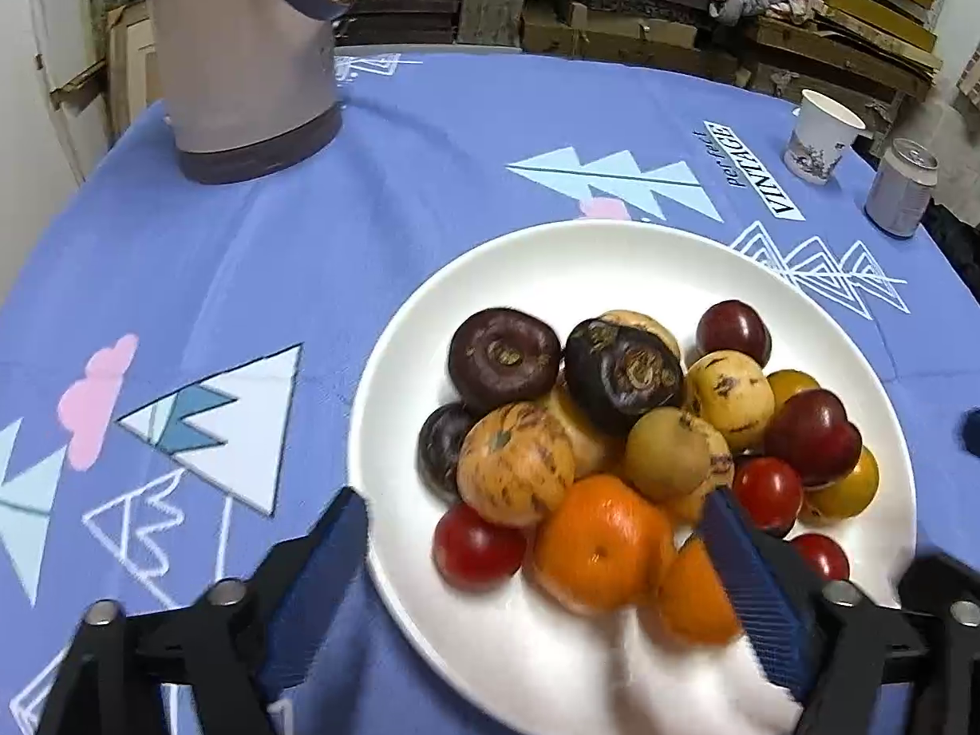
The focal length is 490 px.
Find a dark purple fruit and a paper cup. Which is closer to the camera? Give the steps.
Dark purple fruit: at (505, 356), depth: about 17.5 cm
Paper cup: at (824, 129), depth: about 38.6 cm
Compare the depths: 17.5 < 38.6
Closer: dark purple fruit
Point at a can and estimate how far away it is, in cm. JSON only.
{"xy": [904, 183], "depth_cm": 35.5}
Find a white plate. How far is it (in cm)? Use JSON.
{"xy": [585, 688], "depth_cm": 14.6}
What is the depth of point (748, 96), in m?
0.56
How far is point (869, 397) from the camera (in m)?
0.22
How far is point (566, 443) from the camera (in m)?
0.15
